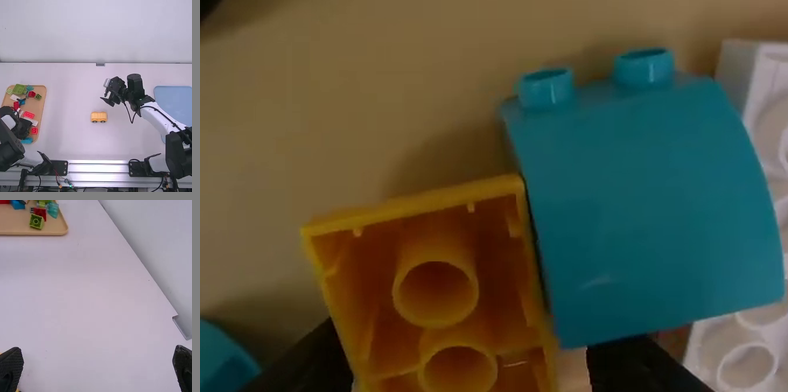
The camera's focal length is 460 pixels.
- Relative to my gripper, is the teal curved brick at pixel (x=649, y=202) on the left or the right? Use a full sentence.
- To center on the teal curved brick at pixel (x=649, y=202), the arm must translate right.
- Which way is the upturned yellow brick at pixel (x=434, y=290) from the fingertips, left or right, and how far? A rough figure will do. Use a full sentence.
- To be in line with the upturned yellow brick at pixel (x=434, y=290), the fingertips should slide 6 millimeters to the left.
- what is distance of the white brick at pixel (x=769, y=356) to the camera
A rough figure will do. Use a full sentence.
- The range from the camera to the white brick at pixel (x=769, y=356) is 90 millimeters.
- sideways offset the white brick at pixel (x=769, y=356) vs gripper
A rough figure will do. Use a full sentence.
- Measured left/right from the fingertips, the white brick at pixel (x=769, y=356) sits 60 millimeters to the right.
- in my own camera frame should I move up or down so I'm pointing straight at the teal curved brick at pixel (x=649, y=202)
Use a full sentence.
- In the wrist camera frame, the gripper points at the teal curved brick at pixel (x=649, y=202) by going up.
